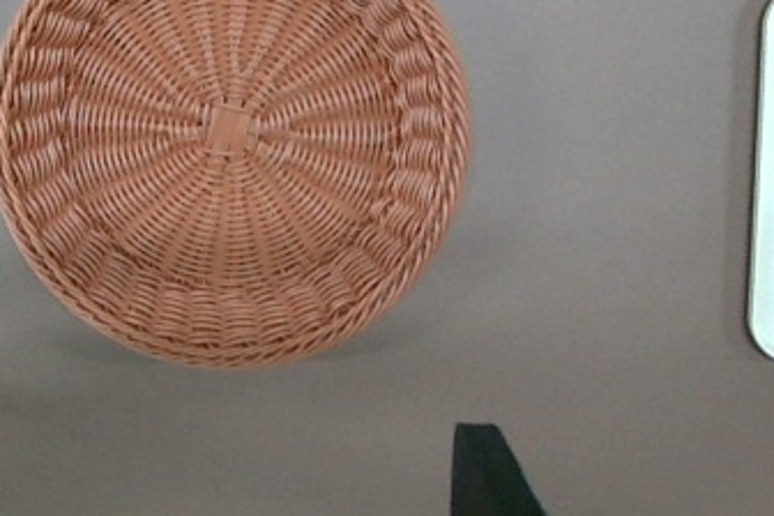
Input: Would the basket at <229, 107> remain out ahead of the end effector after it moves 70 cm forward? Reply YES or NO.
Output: NO
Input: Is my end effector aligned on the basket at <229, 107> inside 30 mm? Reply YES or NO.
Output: YES
